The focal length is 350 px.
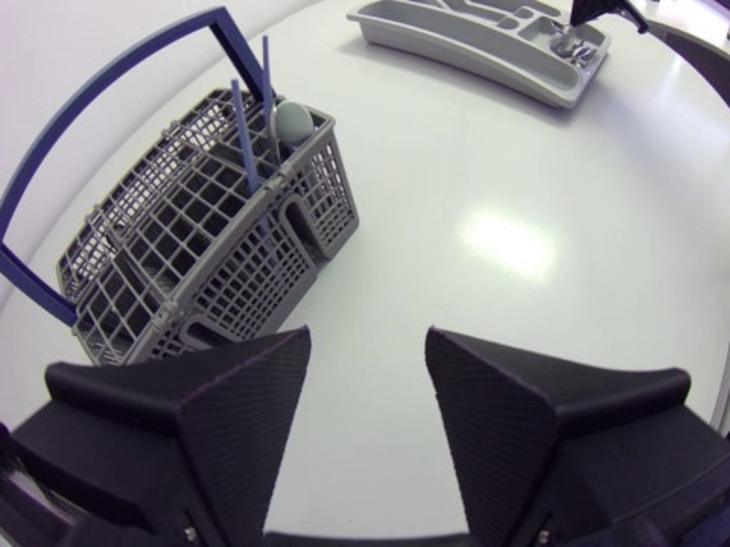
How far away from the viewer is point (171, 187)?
8.15 inches

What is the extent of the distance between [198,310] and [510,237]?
0.820 ft

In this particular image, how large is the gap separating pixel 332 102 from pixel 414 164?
0.158 meters

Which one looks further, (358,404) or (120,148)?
(120,148)

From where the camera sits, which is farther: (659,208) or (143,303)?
(659,208)

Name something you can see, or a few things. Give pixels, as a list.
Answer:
- blue hoop handle (25, 170)

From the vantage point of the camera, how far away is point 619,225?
0.869 feet

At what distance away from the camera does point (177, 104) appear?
1.594ft

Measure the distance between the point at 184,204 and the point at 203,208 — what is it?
2.2 cm

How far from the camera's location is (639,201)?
270 millimetres

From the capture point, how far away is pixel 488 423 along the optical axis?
0.063 meters

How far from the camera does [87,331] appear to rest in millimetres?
171

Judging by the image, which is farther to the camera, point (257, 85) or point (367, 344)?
point (367, 344)

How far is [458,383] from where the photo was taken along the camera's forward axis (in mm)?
80

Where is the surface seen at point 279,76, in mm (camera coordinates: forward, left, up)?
(456, 134, 300)

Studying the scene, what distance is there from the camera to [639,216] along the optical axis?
0.867 feet

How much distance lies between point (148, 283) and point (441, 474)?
0.231 meters

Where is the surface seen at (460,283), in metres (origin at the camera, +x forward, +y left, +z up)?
(0.272, -0.077, -0.009)
